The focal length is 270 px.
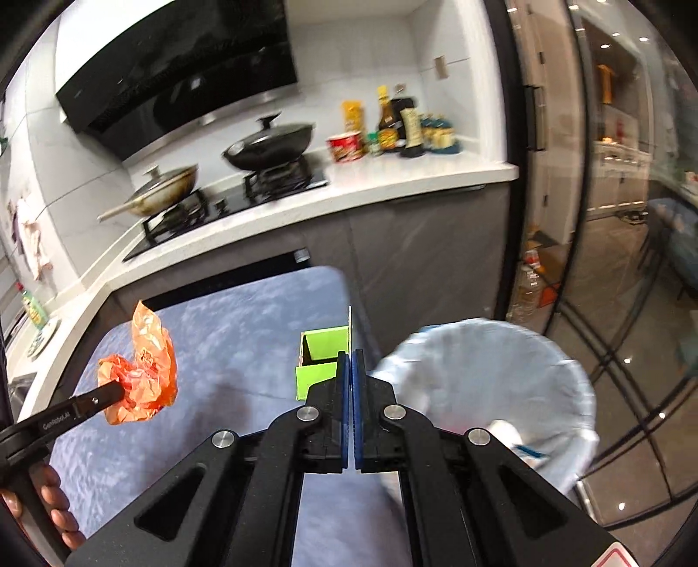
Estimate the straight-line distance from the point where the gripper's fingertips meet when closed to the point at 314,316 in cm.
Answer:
27.1

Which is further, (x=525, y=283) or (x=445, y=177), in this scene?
(x=525, y=283)

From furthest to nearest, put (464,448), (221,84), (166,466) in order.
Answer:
(221,84) > (166,466) > (464,448)

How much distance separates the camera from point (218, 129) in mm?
912

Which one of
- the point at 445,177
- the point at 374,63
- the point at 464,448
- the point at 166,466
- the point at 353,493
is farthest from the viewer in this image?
the point at 374,63

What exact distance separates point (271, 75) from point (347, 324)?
104.8 cm

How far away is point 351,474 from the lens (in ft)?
0.683

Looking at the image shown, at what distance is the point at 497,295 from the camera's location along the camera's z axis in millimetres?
956

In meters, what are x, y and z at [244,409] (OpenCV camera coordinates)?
(-0.127, 0.138, 0.285)

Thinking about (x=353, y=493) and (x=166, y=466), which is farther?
(x=166, y=466)

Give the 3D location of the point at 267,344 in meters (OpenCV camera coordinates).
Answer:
(-0.117, 0.072, 0.366)

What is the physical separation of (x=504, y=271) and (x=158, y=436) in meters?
1.081

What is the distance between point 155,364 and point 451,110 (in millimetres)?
1125

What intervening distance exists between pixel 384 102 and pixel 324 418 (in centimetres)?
107.3

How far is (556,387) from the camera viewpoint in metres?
0.245

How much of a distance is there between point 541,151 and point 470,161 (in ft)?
0.801

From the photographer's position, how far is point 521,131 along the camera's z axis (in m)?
0.588

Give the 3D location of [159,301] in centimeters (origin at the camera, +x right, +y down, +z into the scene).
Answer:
(-61.4, 2.5, 71.3)

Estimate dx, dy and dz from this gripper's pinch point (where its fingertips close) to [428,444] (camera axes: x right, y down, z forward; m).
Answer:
(0.019, 0.004, -0.067)

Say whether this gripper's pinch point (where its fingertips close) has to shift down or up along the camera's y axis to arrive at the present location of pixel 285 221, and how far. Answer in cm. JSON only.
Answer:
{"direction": "up", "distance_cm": 21.3}

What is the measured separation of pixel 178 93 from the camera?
725 millimetres

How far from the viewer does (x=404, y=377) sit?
0.919 feet

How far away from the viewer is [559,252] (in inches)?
61.45

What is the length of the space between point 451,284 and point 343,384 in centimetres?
84.6

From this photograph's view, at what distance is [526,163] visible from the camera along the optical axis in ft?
2.124

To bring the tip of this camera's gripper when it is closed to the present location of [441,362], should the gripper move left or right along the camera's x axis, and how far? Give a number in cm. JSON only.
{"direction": "right", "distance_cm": 11.7}

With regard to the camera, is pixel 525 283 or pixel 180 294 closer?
pixel 180 294
